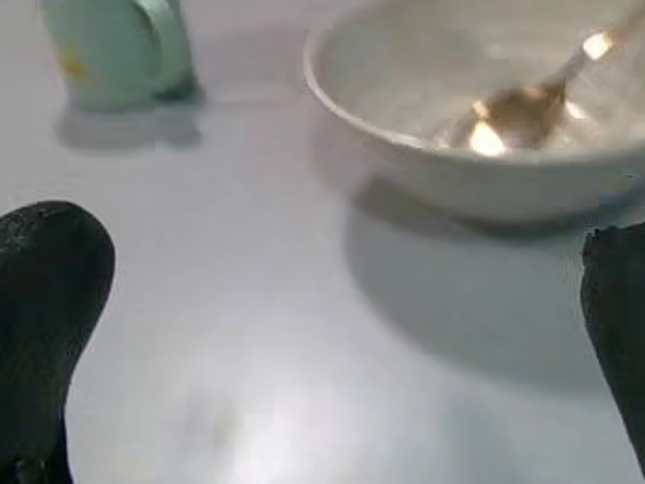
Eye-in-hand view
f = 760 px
> Could you estimate how far the gold-toned spoon located at (x=549, y=87) is from the camera?
Around 315 mm.
> closer one? the point at (x=292, y=377) / the point at (x=346, y=36)
Looks like the point at (x=292, y=377).
> Which one is closer up, the point at (x=209, y=303) or the point at (x=139, y=0)?
The point at (x=209, y=303), it seems.
> Which of the point at (x=621, y=84) or the point at (x=69, y=350) is the shorter distance from the camera?
The point at (x=69, y=350) is closer to the camera.
> Estimate how far from the lens the point at (x=292, y=414) is.
Depth: 253 mm.
> Next, the distance between the gold-toned spoon located at (x=549, y=87) and the point at (x=346, y=36).
Roughly 90 mm.
> I'm wondering how far the point at (x=292, y=414) is from the point at (x=139, y=0).
Around 227 mm.
